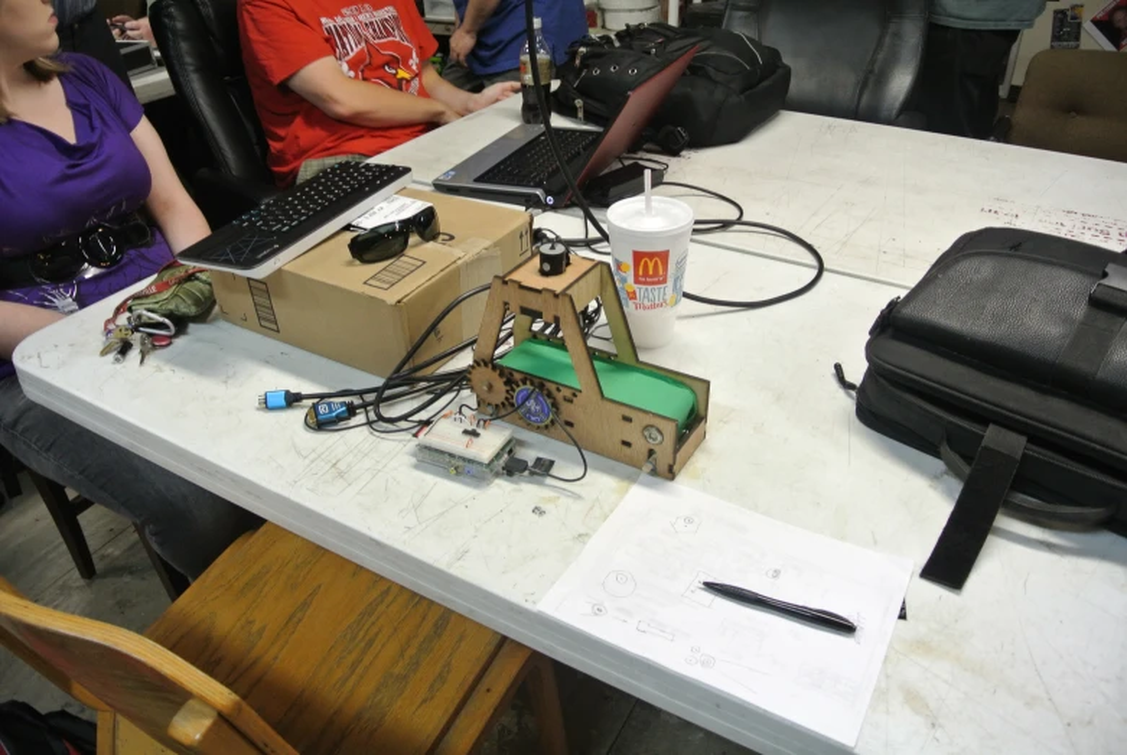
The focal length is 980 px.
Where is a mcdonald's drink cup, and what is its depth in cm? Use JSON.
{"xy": [650, 263], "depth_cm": 106.0}
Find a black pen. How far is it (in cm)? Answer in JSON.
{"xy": [782, 607], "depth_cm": 82.6}
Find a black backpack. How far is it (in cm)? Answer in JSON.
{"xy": [696, 98], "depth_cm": 165.9}
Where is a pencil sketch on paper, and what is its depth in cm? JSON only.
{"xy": [728, 633], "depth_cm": 81.6}
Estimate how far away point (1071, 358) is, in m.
0.885
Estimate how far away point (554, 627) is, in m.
0.838
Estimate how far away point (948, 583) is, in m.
0.851
